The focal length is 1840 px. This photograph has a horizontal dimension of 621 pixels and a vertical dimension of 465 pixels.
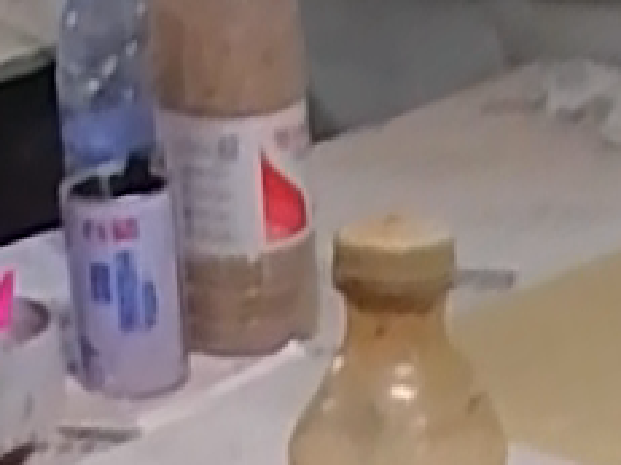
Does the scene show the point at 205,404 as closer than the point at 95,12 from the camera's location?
Yes

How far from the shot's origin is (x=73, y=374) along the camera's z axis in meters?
1.05

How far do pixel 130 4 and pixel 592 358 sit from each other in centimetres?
37.3

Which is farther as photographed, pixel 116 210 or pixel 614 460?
pixel 116 210

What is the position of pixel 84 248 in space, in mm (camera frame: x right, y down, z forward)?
(-122, 9, 990)

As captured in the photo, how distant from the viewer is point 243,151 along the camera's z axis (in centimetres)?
102.5

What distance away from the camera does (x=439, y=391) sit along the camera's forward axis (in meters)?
0.61

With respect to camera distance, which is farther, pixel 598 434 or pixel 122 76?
pixel 122 76

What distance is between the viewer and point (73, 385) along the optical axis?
41.41 inches

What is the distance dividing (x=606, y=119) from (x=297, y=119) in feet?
1.33

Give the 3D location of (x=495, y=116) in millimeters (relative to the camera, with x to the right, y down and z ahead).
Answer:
(149, -93, 1509)

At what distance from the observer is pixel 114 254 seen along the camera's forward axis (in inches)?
39.18

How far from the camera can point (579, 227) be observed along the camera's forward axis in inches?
51.07

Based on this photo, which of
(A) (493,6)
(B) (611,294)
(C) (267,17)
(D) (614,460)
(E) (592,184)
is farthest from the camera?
(A) (493,6)

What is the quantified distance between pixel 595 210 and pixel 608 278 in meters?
0.17

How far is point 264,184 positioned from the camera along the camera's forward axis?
1.03 meters

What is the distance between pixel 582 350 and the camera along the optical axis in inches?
39.51

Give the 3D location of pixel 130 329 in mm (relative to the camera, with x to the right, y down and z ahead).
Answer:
(-100, 54, 1022)

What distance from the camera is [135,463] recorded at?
0.90 m

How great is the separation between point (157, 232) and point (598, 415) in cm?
25.5

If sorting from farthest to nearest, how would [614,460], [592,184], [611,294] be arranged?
[592,184] > [611,294] > [614,460]

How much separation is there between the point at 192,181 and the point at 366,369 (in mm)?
439

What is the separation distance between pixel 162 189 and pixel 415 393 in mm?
454
